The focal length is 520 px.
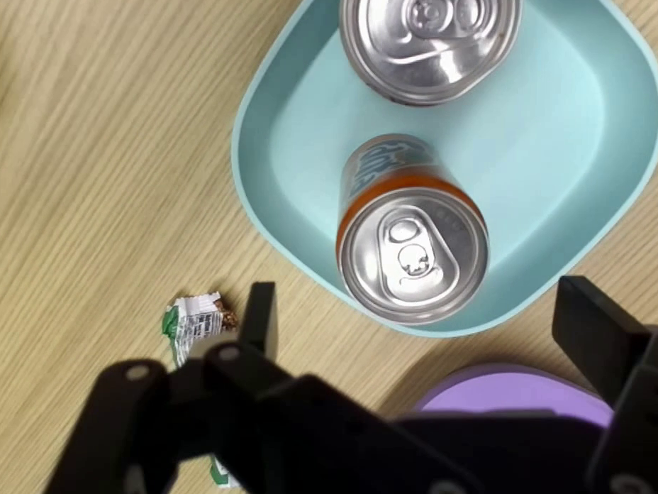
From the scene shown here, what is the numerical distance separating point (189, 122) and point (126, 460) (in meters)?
0.234

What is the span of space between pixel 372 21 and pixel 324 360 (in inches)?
8.97

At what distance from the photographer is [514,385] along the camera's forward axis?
1.066 ft

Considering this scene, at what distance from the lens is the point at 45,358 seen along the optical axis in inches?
13.53

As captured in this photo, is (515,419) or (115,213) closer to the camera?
(515,419)

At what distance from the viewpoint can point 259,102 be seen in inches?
10.23

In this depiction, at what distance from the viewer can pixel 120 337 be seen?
33.6cm

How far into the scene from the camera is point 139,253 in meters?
0.316

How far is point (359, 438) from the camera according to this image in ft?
0.276

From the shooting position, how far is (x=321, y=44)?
0.266 metres

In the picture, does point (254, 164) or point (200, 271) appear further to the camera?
point (200, 271)

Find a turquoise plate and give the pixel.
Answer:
(547,147)

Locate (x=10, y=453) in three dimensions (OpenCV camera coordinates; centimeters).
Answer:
(-23.0, 14.9, 37.2)

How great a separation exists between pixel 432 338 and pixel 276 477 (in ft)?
0.796

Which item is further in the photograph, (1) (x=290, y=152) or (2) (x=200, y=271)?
(2) (x=200, y=271)

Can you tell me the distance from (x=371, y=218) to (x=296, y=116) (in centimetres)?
12.2

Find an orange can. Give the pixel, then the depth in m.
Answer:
(413,253), 0.185 m

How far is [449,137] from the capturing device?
0.286 m

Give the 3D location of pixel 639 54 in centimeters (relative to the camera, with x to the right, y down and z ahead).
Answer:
(13.9, -8.6, 23.7)
